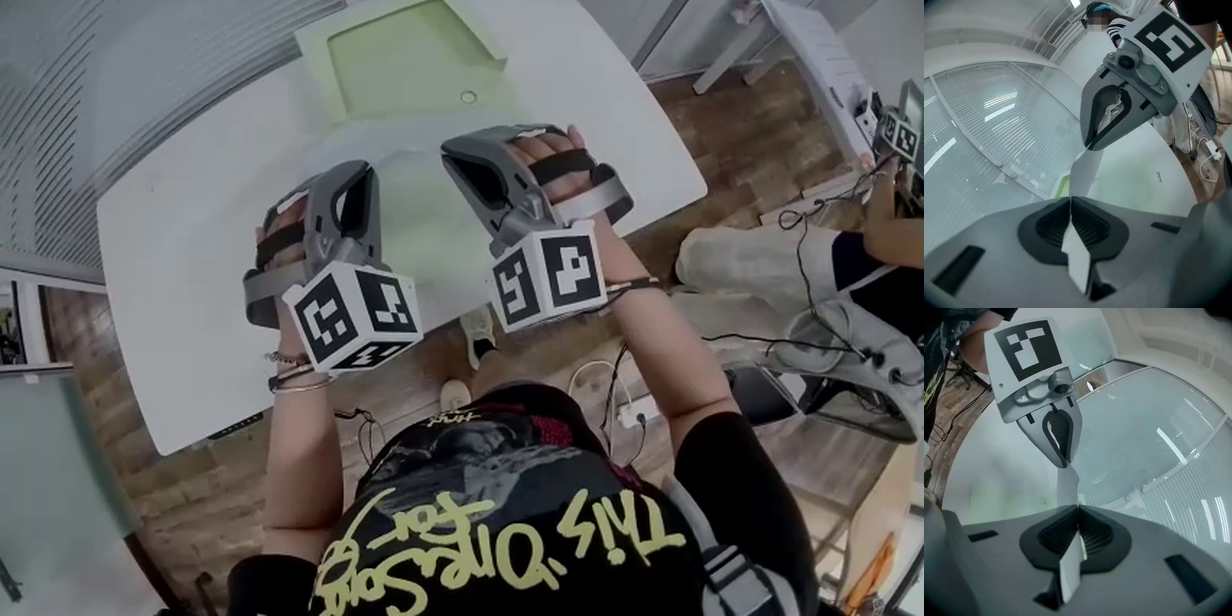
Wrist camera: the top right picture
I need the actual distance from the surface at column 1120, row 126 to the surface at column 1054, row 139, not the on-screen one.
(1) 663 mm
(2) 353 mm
(1)
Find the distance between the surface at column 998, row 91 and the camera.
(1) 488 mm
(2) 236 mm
(1)
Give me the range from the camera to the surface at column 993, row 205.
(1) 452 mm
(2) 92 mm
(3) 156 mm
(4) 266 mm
(4)
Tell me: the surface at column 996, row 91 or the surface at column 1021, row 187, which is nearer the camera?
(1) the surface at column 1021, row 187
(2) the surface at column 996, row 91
(1)
